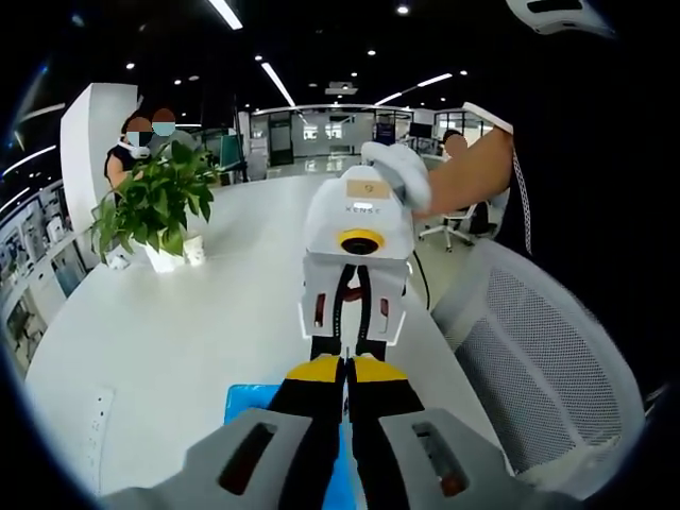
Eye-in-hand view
Q1. Point (402, 242): more than 0.6 ft from the lens or not?
A1. Nope

Q2. Judging from the image, how far is point (321, 105) from point (325, 381)? Tell me briefly.
A2. They're about 19.9 ft apart.

Q3. depth of point (325, 381)
Tell me briefly.
A3. It's about 0.3 ft away.

Q4. I want the one farther from the camera, point (220, 122) or point (321, 105). Tell me briefly.
A4. Looks like point (321, 105).

Q5. How far away from the viewer does point (223, 158) sit? Tell me briefly.
A5. 4.4 ft, roughly.

Q6. Can you tell how far point (272, 180) is from the camera? Tell me briefly.
A6. 4.9 ft from the camera.

